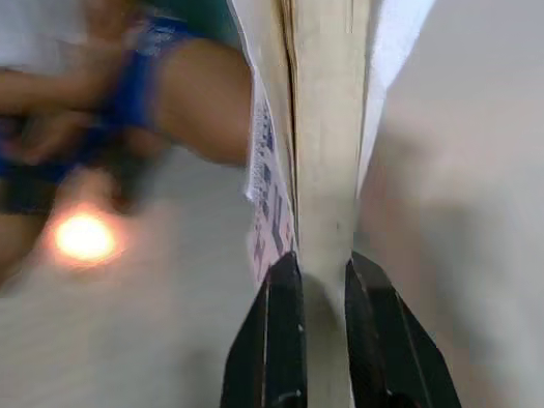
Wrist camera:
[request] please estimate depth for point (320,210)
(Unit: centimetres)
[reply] 9.0 cm
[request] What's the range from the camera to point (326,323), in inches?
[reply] 3.9 in
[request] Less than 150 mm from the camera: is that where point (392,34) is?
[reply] yep
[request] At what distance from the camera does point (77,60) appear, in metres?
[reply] 0.630 m
